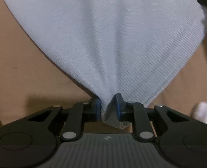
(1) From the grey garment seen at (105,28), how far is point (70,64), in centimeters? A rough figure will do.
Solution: 5 cm
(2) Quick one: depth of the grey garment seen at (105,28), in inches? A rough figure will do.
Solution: 5 in
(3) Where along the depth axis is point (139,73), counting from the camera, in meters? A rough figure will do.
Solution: 0.14 m
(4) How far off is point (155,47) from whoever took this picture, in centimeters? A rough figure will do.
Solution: 14 cm
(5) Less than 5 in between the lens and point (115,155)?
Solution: yes
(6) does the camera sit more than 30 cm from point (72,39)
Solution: no
